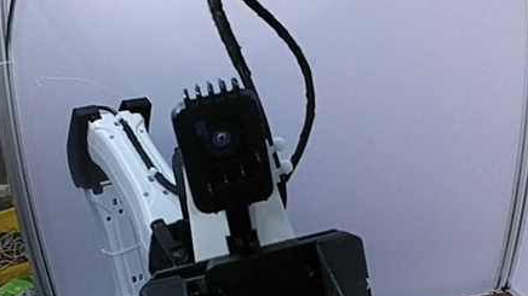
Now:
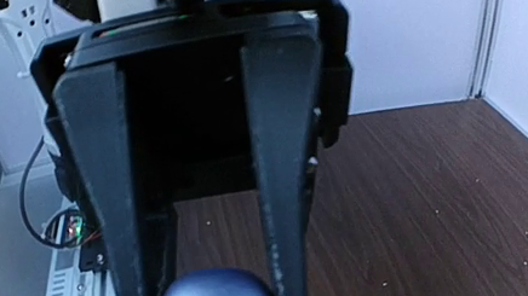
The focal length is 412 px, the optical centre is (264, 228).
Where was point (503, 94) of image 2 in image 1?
[527, 286]
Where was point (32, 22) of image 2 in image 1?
[120, 210]
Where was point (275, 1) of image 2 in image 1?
moved
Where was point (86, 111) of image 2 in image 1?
moved
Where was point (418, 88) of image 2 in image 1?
[449, 284]
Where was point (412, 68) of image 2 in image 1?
[445, 266]
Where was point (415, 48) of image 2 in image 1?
[449, 248]
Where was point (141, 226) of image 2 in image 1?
moved
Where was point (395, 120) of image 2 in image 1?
out of view
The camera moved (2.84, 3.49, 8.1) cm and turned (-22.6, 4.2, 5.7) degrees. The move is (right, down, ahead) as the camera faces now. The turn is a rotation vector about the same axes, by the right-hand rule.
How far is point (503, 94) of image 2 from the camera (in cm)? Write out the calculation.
Match in image 1: (527, 286)
Lens distortion: too large to triangulate
Depth by eye ~ 72.6 cm
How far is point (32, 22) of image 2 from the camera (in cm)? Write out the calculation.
Match in image 1: (120, 210)
Lens distortion: too large to triangulate
Depth by eye ~ 35.1 cm
